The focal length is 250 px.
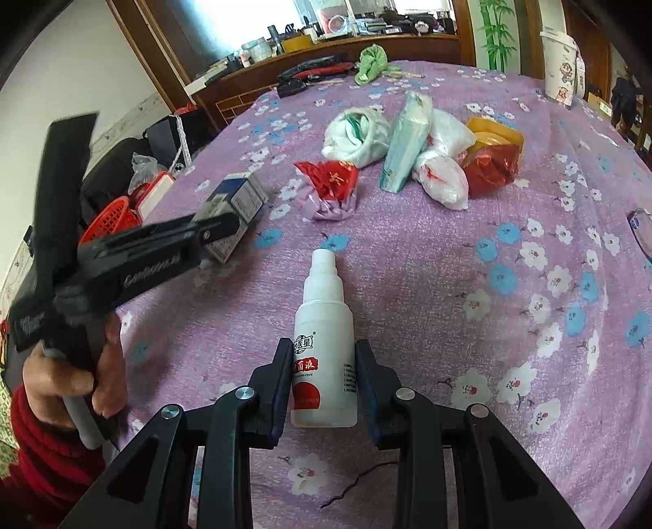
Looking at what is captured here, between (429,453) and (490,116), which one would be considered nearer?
(429,453)

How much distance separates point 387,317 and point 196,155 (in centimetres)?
118.2

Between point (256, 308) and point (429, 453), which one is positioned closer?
point (429, 453)

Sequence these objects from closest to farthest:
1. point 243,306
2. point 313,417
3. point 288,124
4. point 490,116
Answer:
point 313,417, point 243,306, point 490,116, point 288,124

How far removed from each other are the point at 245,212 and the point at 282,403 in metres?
0.17

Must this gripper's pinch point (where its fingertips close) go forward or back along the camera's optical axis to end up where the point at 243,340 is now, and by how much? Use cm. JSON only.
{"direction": "forward", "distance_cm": 3.2}

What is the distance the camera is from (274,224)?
212 mm

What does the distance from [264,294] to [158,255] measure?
0.280ft

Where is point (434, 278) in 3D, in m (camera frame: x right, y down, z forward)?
(0.070, -0.001, 0.145)

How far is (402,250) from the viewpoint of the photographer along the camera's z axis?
16.2 centimetres

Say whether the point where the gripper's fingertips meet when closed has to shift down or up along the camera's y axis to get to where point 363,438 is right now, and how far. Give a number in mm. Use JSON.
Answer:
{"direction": "down", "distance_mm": 45}

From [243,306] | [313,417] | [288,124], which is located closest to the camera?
[313,417]

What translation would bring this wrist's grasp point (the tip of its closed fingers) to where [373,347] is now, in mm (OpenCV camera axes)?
(28, 1, 6)

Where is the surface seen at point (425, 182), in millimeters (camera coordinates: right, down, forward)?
(76, -72, 161)

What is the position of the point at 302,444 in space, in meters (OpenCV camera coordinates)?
(-0.011, 0.090, 0.115)

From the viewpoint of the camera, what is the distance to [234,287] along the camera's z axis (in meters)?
0.19

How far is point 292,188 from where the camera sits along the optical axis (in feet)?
0.77

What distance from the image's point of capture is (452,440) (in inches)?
2.42

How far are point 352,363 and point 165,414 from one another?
0.08 metres

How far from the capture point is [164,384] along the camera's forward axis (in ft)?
0.52

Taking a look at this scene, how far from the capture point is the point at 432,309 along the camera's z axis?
13.5 centimetres

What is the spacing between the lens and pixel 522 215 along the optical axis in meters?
0.15

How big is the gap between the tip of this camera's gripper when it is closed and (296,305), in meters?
0.04

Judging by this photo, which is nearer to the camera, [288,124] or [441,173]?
[441,173]

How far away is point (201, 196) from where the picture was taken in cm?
28.9

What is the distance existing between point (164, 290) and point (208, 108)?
1264mm

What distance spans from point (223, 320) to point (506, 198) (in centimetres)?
24.9
